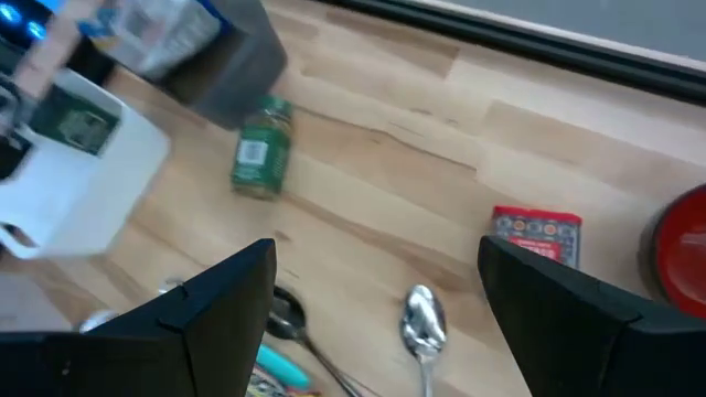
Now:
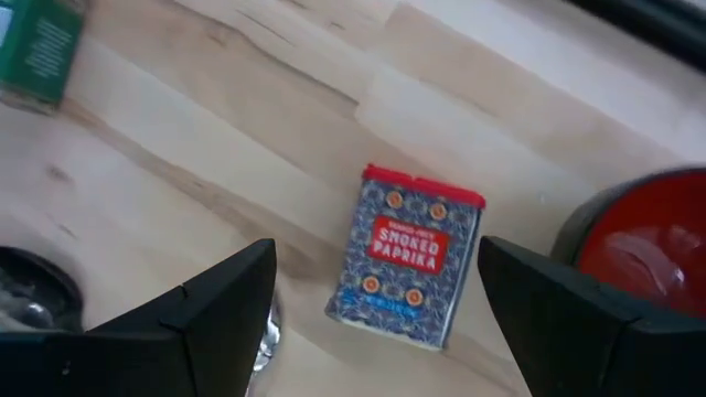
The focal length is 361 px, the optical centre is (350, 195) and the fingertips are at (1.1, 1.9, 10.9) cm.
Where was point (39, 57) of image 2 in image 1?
[275, 167]
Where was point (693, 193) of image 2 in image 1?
out of view
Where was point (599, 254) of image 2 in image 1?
[677, 249]
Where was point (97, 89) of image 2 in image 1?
[302, 182]
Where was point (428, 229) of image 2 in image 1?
[545, 242]
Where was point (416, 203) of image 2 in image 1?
[534, 225]
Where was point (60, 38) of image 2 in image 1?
[283, 154]
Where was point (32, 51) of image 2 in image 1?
[274, 163]
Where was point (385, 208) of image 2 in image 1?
[513, 231]
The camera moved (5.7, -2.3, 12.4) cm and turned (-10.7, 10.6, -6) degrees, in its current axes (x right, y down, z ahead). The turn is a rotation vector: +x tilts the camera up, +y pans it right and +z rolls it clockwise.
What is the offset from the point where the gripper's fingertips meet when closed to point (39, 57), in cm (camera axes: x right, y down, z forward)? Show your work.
In image 1: (275, 167)
Lens distortion: small
Corrected for the turn = (275, 167) rotated by (10.7, -10.6, 6) degrees = (205, 81)
Shift in x = 205 − 39 = 166 px
Pixels from centre = 205 − 350 = -145 px
Depth = (focal length × move right − pixels from centre × move ahead) / shift = (361 × 5.7 − (-145) × 12.4) / 166 = (2057.7 − (-1798)) / 166 = 3855.7 / 166 = 23.2 cm
Right of the camera ≈ -20.3 cm
Down from the camera ≈ -9.0 cm
From the fingertips = (right, down, depth) − fingertips = (-20.3, -9.0, 23.2) − (1.1, 1.9, 10.9) = (-21.4, -10.9, 12.3) cm
Between the fingers? no
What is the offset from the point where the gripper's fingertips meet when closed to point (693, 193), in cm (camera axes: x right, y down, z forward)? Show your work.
In image 1: out of view, so can't triangulate
Depth ≈ 16.5 cm
Right of the camera ≈ 15.9 cm
Down from the camera ≈ -0.1 cm
From the fingertips = (right, down, depth) − fingertips = (15.9, -0.1, 16.5) − (1.1, 1.9, 10.9) = (14.8, -2.0, 5.6) cm
Between the fingers? no
